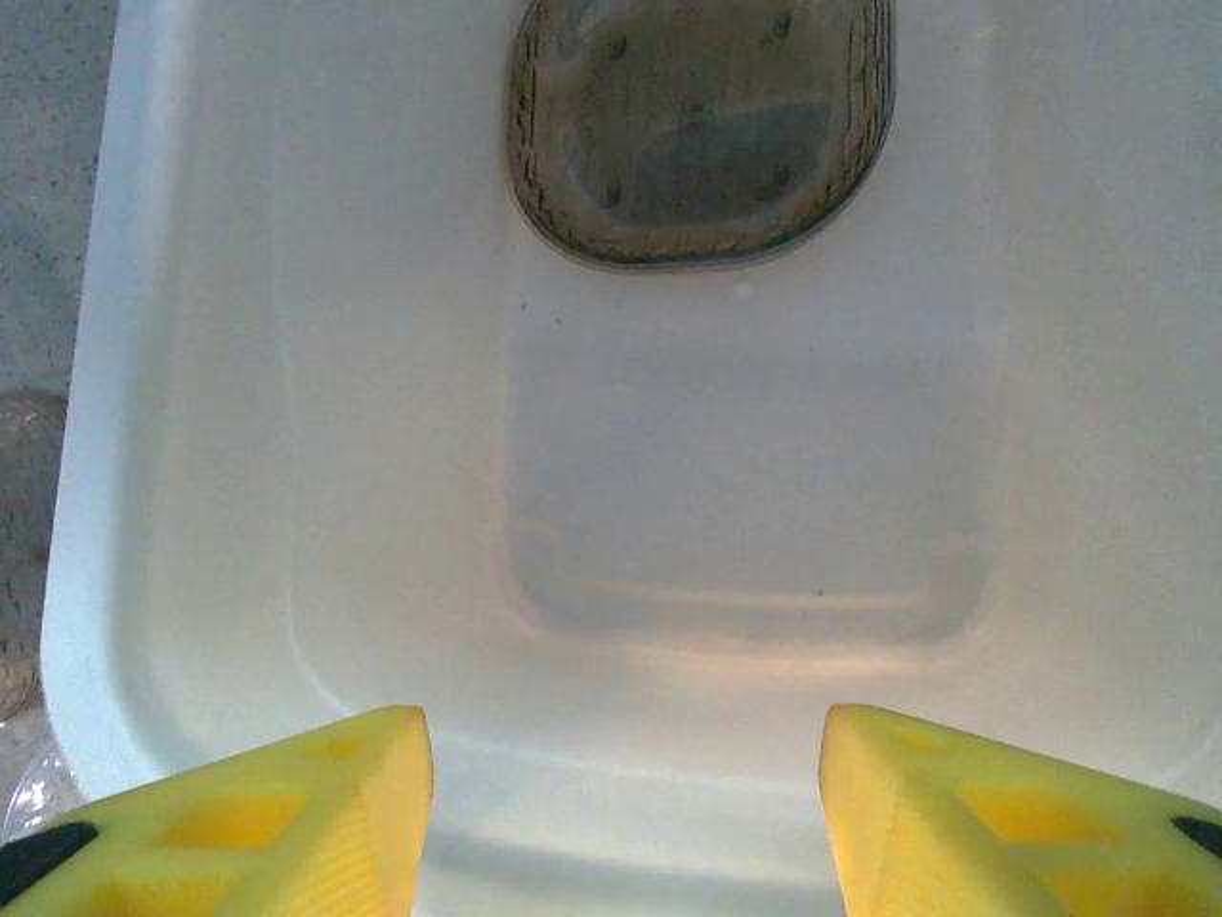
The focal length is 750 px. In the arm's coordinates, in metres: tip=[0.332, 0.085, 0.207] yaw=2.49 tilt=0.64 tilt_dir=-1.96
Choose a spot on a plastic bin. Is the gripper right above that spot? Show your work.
Plastic bin: pixel (575, 600)
Going straight down, the gripper lands at: (724, 637)
Gap right in the picture: about -0.057 m
Gap up in the picture: about 0.014 m
Picture right, in the arm's axes = (cos(yaw), sin(yaw)) = (cos(2.49), sin(2.49)) = (-0.795, 0.606)
Picture up, in the arm's axes = (-sin(yaw), cos(yaw)) = (-0.606, -0.795)
Move = gap right * picture right + gap up * picture up = -0.057 * (-0.795, 0.606) + 0.014 * (-0.606, -0.795) = (0.037, -0.046) m
New position = tip + move = (0.332, 0.085) + (0.037, -0.046) = (0.369, 0.039) m
Distance to move = sqrt(0.037^2 + (-0.046)^2) = 0.059 m
Lined up (within 0.02 m)? 0.059 >= 0.02, so no
